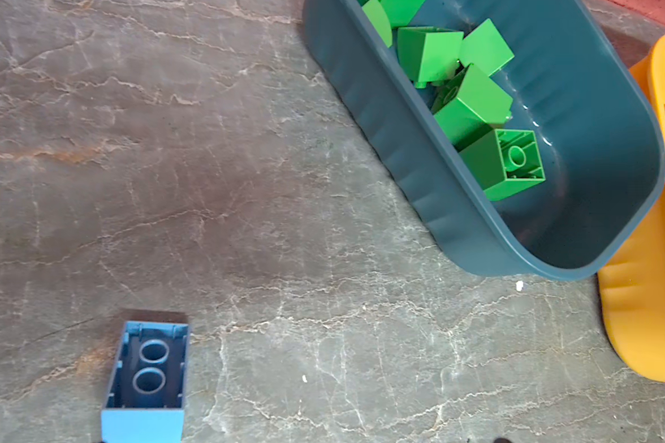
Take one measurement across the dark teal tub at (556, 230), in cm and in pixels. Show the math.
Actual size ≈ 16.5 cm
Edge pixels: (373, 146), (584, 7)
Size in the image = √((584 − 373)² + (146 − 7)²) = 253 px
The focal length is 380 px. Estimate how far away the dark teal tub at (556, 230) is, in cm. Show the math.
Depth = focal length × actual size ÷ size in the image = 380 × 16.5 ÷ 253 = 24.8 cm
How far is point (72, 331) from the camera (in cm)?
18.6
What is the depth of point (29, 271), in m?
0.186
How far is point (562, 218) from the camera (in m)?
0.277
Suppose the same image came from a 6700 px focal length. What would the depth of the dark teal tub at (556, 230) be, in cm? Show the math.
Depth = focal length × actual size ÷ size in the image = 6700 × 16.5 ÷ 253 = 437.0 cm
